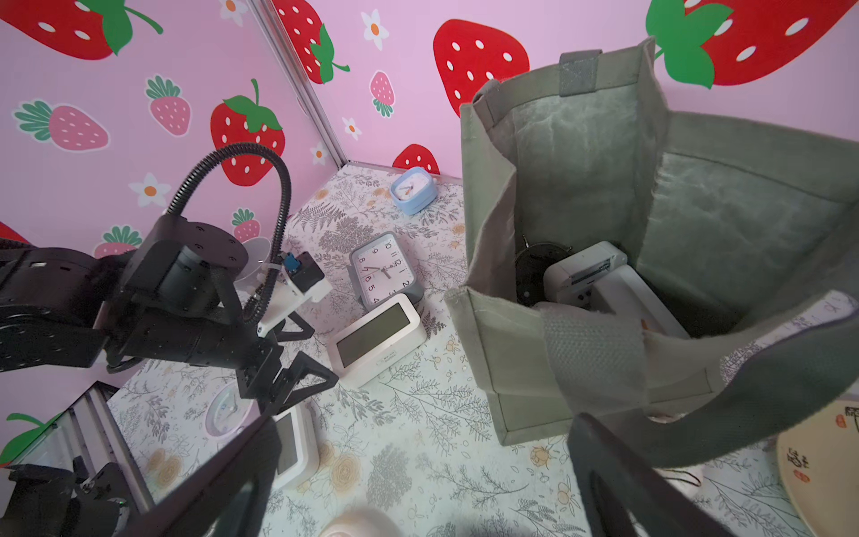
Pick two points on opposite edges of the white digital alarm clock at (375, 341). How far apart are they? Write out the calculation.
Physical span ≈ 8.0 cm
Edge pixels: (360, 318), (391, 365)
Span in the image = √((391 - 360)² + (365 - 318)²) = 56 px
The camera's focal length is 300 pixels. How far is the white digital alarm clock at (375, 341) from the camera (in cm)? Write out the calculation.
Distance = focal length × physical span / span in the image = 300 × 8.0 / 56 = 42.9 cm
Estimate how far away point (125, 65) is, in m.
0.52
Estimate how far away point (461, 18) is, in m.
0.48
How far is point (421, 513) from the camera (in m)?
0.34
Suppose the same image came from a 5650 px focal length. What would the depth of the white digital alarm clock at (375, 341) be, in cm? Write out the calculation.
Distance = focal length × physical span / span in the image = 5650 × 8.0 / 56 = 807.1 cm
